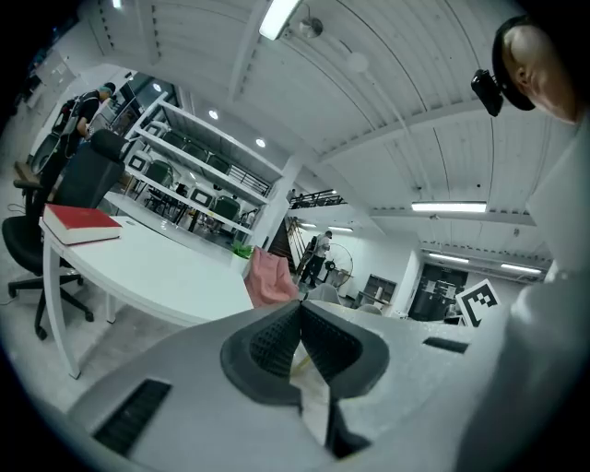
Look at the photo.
Q: How far back from the lens is pixel 393,297?
A: 10.0 feet
Q: Pixel 393,297 from pixel 402,224, distance?
A: 6.4 feet
Q: Depth estimate for pixel 379,252, please.
A: 12.4 feet
Q: Pixel 253,199 or pixel 402,224, farther from camera?
A: Pixel 402,224
Q: Say how far pixel 269,193 is from pixel 224,183.
A: 2.3 feet
Q: Camera-to-pixel 224,183 range?
A: 5.3 feet
Q: Please verify whether the lens is less than 3 feet from pixel 281,131. (yes/no)
A: No
